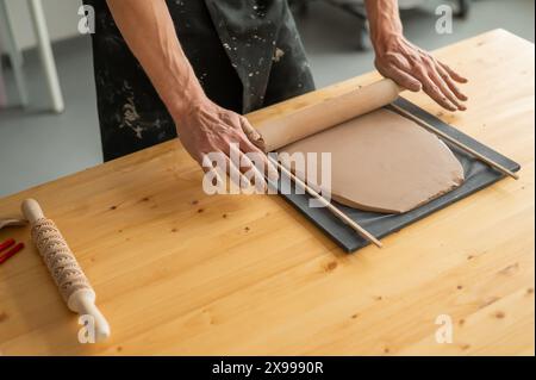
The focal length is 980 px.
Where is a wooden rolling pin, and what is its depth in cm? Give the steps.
Pixel: (324, 114)
Edge pixels: (256, 141), (399, 87)
Span in the image = √((399 − 256)² + (141 − 87)²) = 153 px
Real span ≈ 30.1 cm
Distance = focal length × real span ÷ span in the image = 980 × 30.1 ÷ 153 = 192.8 cm
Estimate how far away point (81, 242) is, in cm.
173.7
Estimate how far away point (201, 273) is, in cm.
166.4
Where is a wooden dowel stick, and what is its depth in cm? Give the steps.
Pixel: (454, 142)
Edge pixels: (390, 105), (518, 178)
Span in the image = √((518 − 390)² + (178 − 105)²) = 147 px
Real span ≈ 28.6 cm
Distance = focal length × real span ÷ span in the image = 980 × 28.6 ÷ 147 = 190.7 cm
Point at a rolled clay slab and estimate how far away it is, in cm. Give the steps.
Pixel: (380, 163)
Edge pixels: (280, 149), (461, 173)
Span in the image = √((461 − 280)² + (173 − 149)²) = 183 px
Real span ≈ 34.1 cm
Distance = focal length × real span ÷ span in the image = 980 × 34.1 ÷ 183 = 182.6 cm
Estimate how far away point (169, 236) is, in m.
1.739
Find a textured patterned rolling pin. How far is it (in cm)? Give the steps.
Pixel: (64, 268)
Edge pixels: (25, 200), (104, 338)
Span in the image = √((104 − 25)² + (338 − 200)²) = 159 px
Real span ≈ 26.6 cm
Distance = focal length × real span ÷ span in the image = 980 × 26.6 ÷ 159 = 163.9 cm
